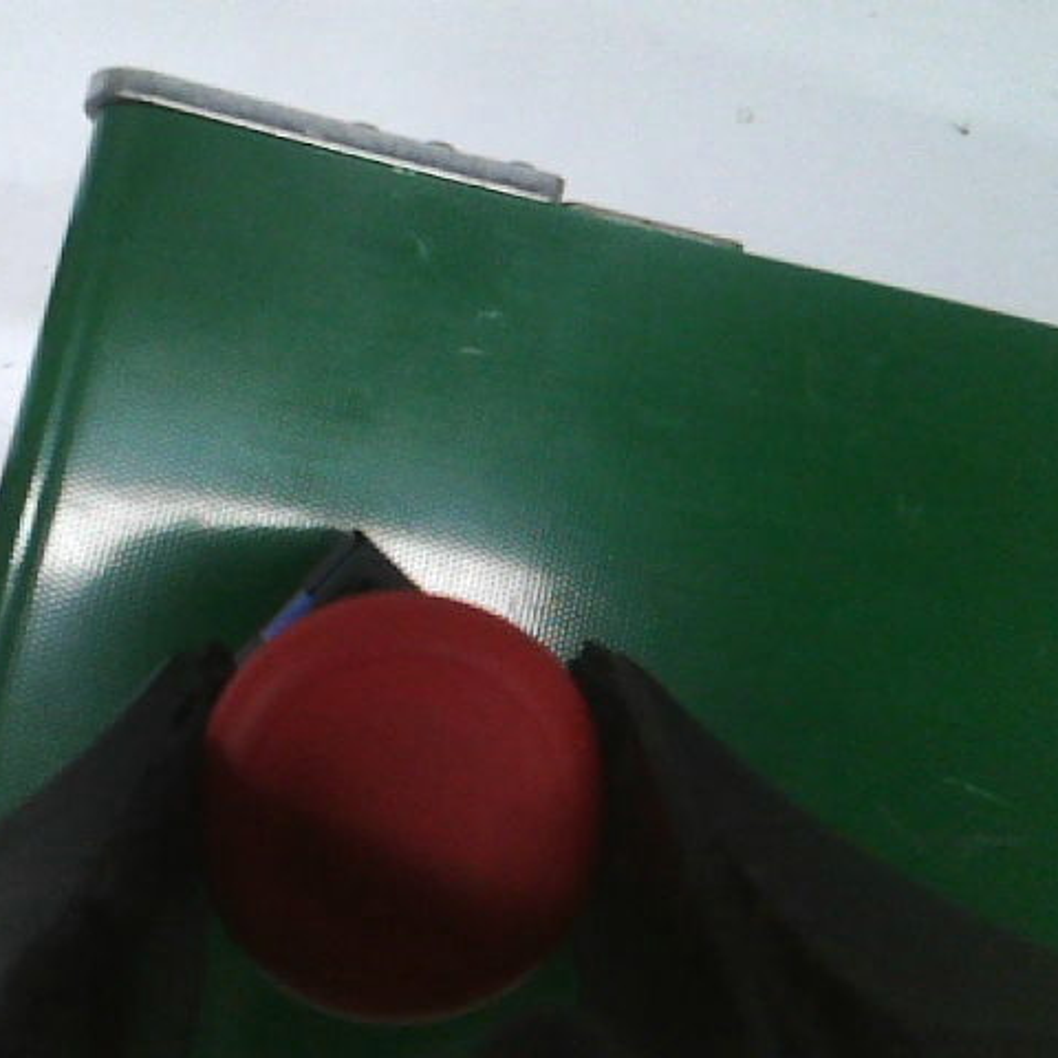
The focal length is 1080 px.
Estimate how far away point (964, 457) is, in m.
0.187
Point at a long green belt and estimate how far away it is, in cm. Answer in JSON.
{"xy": [618, 510], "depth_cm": 18.0}
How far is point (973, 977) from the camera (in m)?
0.059
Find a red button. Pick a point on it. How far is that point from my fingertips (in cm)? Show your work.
Where the fingertips would meet: at (394, 793), depth ≈ 11.6 cm
Red button: at (402, 829), depth ≈ 9.7 cm
Forward = object depth - fingertip depth = 9.7 - 11.6 = -1.9 cm
Right of the fingertips ≈ 0.1 cm
Down from the fingertips ≈ -0.2 cm
Distance = sqrt(forward^2 + right^2 + down^2) = sqrt((-1.9)^2 + 0.1^2 + (-0.2)^2) = 1.9 cm
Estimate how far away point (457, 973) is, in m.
0.096
